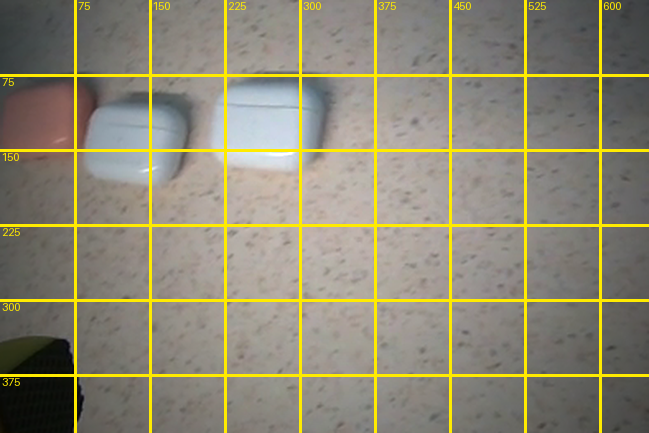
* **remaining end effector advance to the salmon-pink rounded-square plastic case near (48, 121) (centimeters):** 26
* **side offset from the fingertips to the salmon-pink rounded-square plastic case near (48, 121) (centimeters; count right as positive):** -19
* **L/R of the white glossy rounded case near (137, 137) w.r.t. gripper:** left
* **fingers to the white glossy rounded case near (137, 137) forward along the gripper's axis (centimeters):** 24
